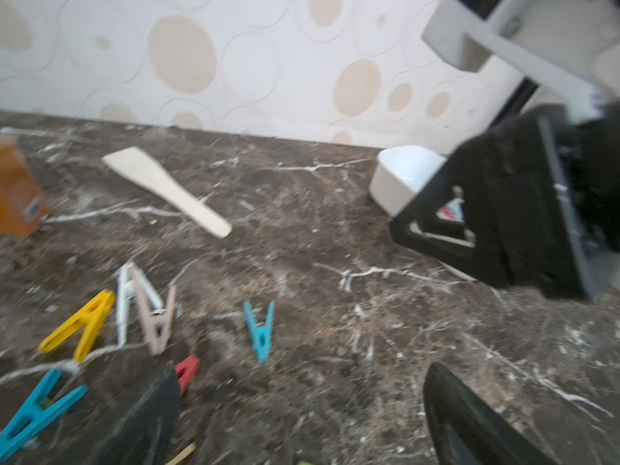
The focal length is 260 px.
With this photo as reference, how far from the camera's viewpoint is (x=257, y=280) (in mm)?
295

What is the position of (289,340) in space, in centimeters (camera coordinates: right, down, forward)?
(-2.1, 10.1, 26.0)

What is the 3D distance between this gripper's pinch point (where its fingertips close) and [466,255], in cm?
10.2

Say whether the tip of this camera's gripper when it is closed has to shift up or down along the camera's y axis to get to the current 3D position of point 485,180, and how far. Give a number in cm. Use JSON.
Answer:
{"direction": "up", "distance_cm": 7.0}

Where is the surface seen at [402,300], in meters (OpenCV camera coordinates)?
(0.115, 0.079, 0.333)

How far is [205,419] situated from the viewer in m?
0.201

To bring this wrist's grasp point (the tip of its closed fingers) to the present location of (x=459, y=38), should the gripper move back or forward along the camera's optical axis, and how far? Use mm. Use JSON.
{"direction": "forward", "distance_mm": 32}

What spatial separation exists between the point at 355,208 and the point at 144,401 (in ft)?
1.285

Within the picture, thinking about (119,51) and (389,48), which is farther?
(389,48)

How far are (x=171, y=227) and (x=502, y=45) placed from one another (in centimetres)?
32.5

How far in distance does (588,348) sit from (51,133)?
795 mm

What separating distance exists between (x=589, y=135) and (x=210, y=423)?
268 mm

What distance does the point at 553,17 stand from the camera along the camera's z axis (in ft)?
0.368

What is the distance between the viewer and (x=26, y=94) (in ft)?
1.271

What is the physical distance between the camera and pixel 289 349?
9.99 inches

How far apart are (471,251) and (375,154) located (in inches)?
19.53

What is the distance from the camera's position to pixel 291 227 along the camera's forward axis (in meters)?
0.364

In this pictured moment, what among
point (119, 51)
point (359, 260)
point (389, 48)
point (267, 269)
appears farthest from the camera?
point (389, 48)

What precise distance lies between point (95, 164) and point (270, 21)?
342mm

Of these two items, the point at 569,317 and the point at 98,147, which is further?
the point at 569,317

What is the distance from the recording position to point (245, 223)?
346 millimetres

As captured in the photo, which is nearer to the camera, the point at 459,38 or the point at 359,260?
the point at 459,38

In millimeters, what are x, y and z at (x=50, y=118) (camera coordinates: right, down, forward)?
(-396, -163, 378)

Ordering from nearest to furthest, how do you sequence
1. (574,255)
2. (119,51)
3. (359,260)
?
(574,255) < (359,260) < (119,51)

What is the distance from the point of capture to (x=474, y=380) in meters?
0.287

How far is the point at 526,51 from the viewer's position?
11.1 centimetres

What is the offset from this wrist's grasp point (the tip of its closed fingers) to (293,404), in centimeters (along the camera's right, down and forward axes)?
(-1.1, 8.8, 12.9)
